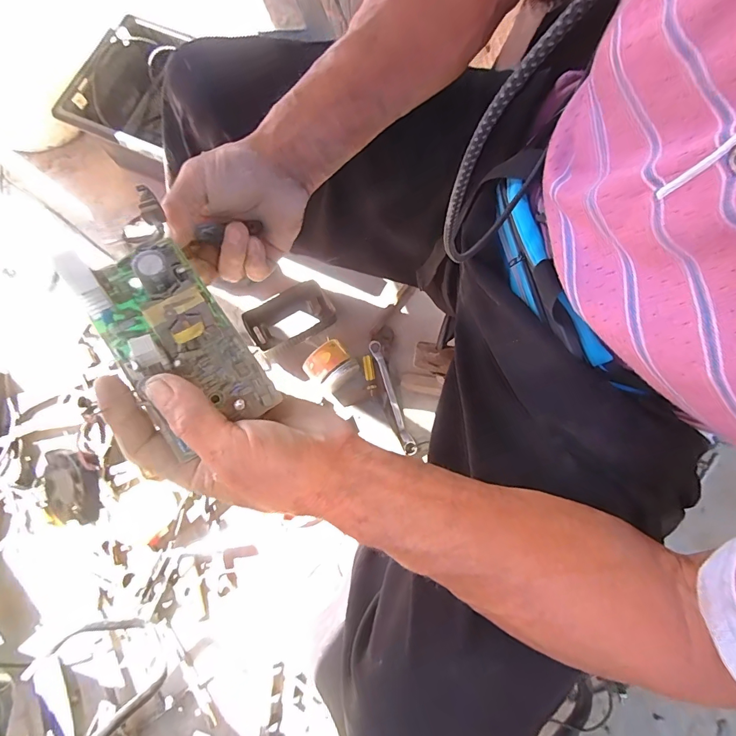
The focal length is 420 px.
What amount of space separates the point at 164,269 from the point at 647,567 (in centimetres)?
33.3

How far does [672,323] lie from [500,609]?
190 millimetres

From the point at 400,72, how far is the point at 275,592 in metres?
0.744

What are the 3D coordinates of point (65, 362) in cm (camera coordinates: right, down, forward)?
(-58.3, -1.1, 80.7)

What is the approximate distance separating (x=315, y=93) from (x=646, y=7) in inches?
8.49

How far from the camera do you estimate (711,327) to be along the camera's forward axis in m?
0.212

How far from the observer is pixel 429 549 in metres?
0.244

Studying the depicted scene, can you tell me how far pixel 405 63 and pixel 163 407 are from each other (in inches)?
12.21

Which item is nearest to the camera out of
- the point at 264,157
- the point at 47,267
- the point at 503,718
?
the point at 503,718

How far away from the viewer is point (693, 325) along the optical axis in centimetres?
22.1

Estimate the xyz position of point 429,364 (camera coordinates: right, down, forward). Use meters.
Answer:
(0.079, -0.005, 0.542)

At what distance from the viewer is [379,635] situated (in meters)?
0.295

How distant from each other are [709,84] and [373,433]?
634 millimetres

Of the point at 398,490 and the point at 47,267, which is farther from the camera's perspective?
the point at 47,267

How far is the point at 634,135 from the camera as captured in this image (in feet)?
0.775

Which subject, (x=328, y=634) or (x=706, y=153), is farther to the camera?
(x=328, y=634)

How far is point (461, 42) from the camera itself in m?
0.332

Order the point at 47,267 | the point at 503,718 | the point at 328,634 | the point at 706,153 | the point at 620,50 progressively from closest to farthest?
the point at 706,153 < the point at 620,50 < the point at 503,718 < the point at 328,634 < the point at 47,267

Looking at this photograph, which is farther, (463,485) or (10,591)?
(10,591)

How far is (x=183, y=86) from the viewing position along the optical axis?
1.237 ft

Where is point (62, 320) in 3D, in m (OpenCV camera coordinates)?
(-0.592, -0.092, 0.812)

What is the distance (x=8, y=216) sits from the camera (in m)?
0.863

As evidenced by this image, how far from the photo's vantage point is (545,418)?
0.350 metres
